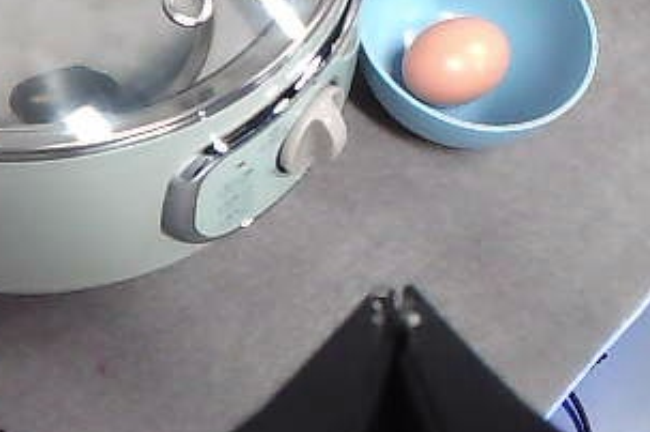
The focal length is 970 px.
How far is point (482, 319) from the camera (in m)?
0.449
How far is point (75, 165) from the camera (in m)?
0.309
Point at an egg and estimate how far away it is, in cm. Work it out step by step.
Location: (456, 58)
Edges: (403, 62), (509, 62)
Apparent size = 509 − 403 = 106 px
Physical size ≈ 5.4 cm
Distance from the camera = focal length × physical size ÷ apparent size = 970 × 5.4 ÷ 106 = 49.4 cm
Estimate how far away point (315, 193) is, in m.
0.463
